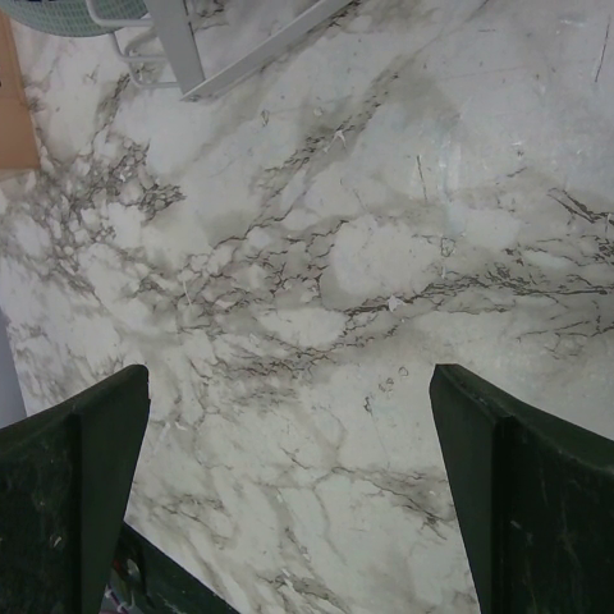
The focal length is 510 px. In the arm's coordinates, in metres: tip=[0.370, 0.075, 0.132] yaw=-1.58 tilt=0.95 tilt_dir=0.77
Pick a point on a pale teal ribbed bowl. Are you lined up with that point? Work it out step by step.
Pale teal ribbed bowl: at (64, 22)
Where the gripper would land, going straight down: (473, 300)
Gap right in the image ~ -0.159 m
Gap up in the image ~ 0.124 m
Image right, in the arm's axes = (cos(yaw), sin(yaw)) = (cos(-1.58), sin(-1.58)) = (-0.009, -1.000)
Image up, in the arm's axes = (-sin(yaw), cos(yaw)) = (1.000, -0.009)
Move = gap right * image right + gap up * image up = -0.159 * (-0.009, -1.000) + 0.124 * (1.000, -0.009) = (0.125, 0.158) m
New position = tip + move = (0.370, 0.075) + (0.125, 0.158) = (0.495, 0.233) m
Length of the move = sqrt(0.125**2 + 0.158**2) = 0.201 m
Lined up (within 0.02 m)? 0.201 >= 0.02, so no
